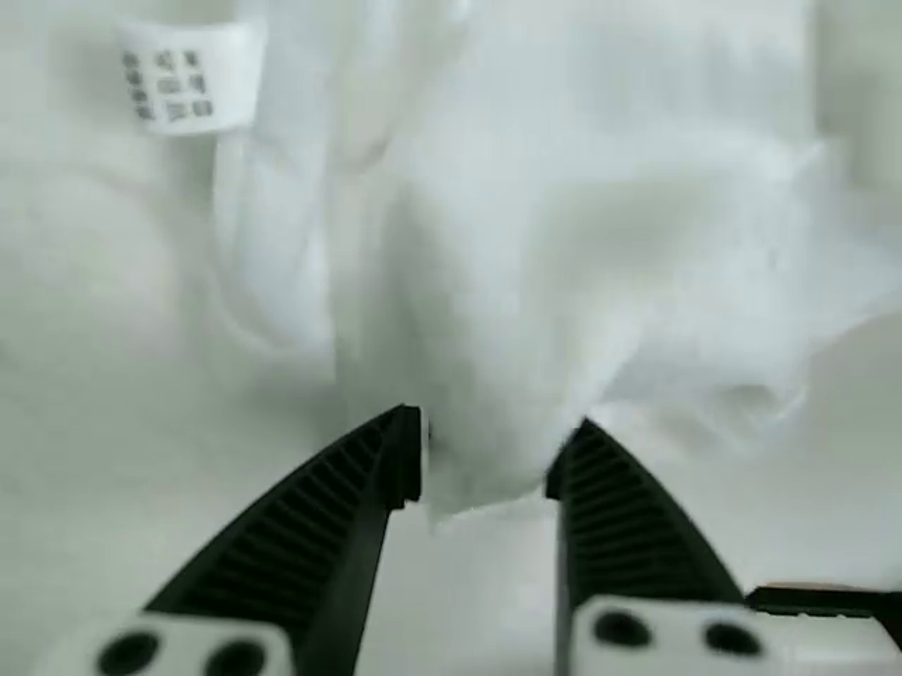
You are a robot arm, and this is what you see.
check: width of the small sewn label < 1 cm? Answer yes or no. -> No.
